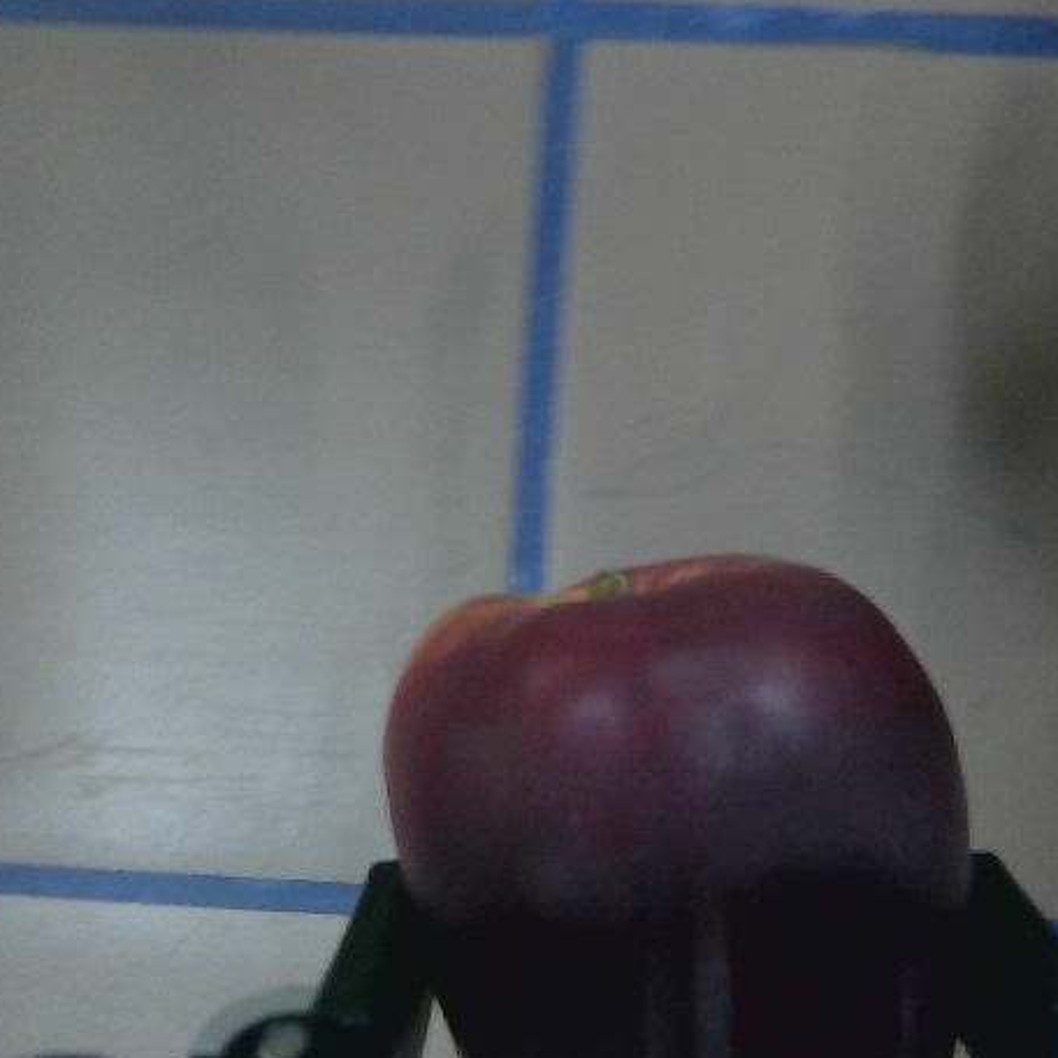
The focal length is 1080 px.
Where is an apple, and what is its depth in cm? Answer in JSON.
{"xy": [676, 778], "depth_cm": 14.0}
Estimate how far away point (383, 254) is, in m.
0.28
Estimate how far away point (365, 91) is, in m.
0.27
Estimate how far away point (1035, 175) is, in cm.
27.0
